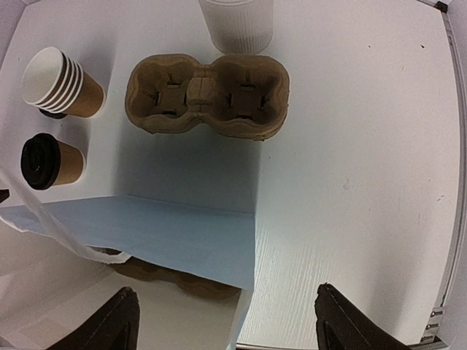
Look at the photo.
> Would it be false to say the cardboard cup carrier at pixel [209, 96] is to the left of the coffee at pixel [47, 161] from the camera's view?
yes
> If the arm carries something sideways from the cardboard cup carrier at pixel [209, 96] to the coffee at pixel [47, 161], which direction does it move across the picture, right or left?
left
